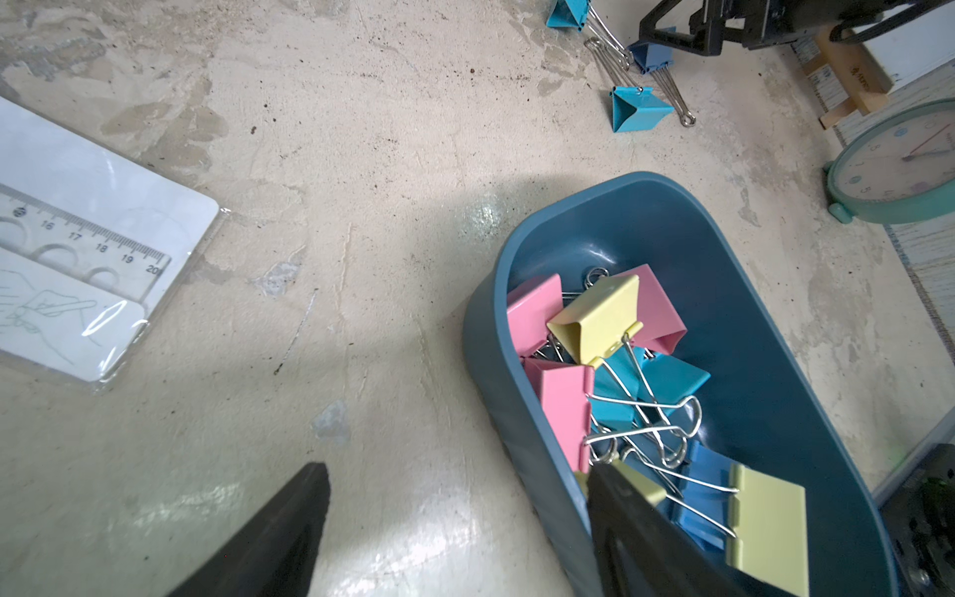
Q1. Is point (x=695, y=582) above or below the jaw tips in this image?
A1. below

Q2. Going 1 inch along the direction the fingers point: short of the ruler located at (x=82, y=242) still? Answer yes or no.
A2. yes

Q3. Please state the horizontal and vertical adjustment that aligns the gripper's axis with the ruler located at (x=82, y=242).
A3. 5.9 inches to the left / 1.8 inches up

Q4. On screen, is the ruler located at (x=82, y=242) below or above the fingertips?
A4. above

